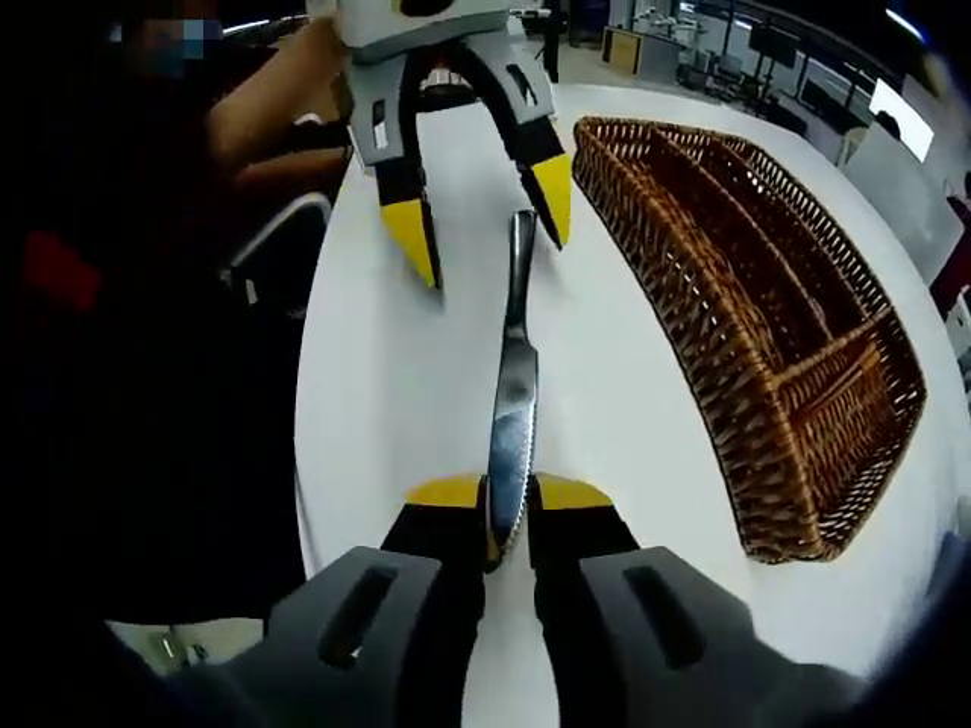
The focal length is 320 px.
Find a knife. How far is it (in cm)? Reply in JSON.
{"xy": [518, 393], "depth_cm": 15.0}
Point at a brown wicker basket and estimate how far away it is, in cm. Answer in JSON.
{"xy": [722, 220], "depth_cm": 18.7}
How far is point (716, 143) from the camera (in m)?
0.232
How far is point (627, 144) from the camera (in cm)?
25.1
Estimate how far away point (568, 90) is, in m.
0.428
